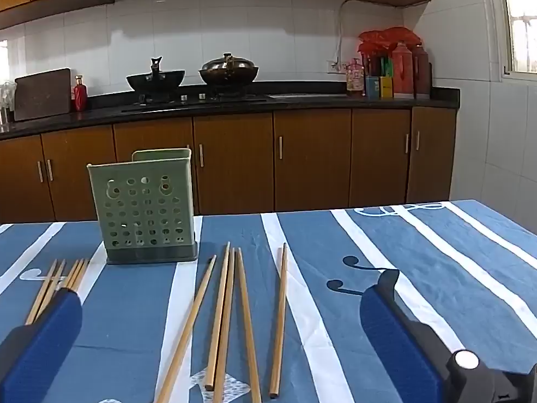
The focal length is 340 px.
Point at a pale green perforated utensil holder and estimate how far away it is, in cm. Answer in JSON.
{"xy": [143, 200], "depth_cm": 41.8}
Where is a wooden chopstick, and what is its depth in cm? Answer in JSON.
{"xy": [174, 367], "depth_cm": 26.3}
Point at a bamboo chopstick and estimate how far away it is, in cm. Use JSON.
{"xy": [222, 284], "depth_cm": 38.4}
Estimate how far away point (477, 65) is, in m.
1.352
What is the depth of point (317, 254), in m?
0.448
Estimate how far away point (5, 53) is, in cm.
178.7
